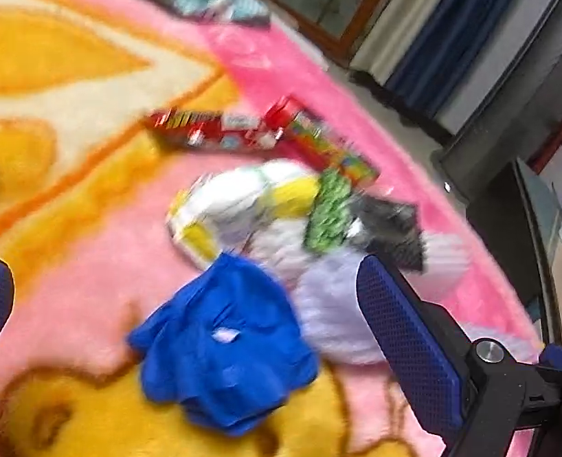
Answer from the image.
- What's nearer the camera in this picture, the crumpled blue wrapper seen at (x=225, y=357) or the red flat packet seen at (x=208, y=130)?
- The crumpled blue wrapper.
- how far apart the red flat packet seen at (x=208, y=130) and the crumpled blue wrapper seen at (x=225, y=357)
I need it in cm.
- 15.5 centimeters.
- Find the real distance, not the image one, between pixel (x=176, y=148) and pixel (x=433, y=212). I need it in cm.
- 24.4 centimeters.
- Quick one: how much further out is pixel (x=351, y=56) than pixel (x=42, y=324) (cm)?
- 203.7 centimeters.
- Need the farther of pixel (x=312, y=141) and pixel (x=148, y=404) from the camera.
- Pixel (x=312, y=141).
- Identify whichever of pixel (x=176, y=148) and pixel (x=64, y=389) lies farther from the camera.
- Pixel (x=176, y=148).
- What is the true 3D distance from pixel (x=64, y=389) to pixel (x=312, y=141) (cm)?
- 23.0 centimeters.
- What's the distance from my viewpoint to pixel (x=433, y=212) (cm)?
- 37.4 centimeters.
